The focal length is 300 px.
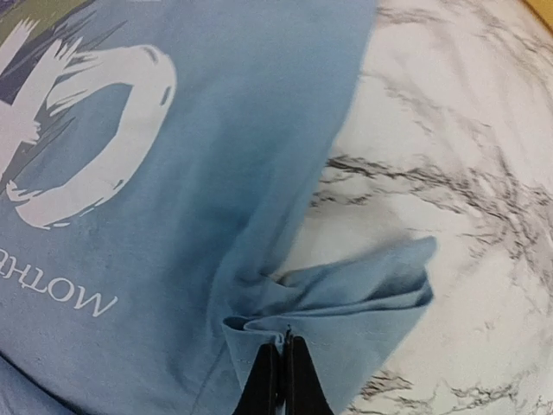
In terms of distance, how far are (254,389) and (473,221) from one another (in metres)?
0.15

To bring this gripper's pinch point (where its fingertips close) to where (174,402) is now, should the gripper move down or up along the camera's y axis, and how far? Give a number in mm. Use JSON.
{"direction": "down", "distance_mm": 48}

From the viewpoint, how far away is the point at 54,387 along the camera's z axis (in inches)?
4.57

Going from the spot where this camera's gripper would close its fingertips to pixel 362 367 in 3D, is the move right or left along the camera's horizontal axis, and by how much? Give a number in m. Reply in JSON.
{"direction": "right", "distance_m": 0.045}

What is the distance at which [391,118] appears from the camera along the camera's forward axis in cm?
13.7

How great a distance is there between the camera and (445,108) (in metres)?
0.14

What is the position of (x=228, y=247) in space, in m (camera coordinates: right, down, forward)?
(-0.018, 0.018, 0.126)

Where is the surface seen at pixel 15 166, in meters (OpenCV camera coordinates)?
(-0.131, -0.020, 0.114)

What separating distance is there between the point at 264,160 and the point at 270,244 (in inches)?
1.42

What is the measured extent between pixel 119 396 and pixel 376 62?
8.66 inches

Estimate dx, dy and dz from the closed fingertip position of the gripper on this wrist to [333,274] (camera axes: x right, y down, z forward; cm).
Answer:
(2.7, -2.2, 3.3)

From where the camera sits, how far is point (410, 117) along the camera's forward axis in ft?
0.45

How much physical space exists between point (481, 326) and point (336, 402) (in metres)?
0.11

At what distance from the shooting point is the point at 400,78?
13.7 cm

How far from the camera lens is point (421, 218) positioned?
14.0 cm

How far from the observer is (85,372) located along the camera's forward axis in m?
0.12

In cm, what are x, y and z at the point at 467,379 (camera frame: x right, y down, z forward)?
(13.5, 11.9, 14.9)

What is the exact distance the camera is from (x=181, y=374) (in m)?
0.12

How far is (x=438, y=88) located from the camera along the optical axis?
140mm

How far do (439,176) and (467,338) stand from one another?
106 mm

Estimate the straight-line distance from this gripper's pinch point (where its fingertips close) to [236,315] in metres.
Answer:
0.03
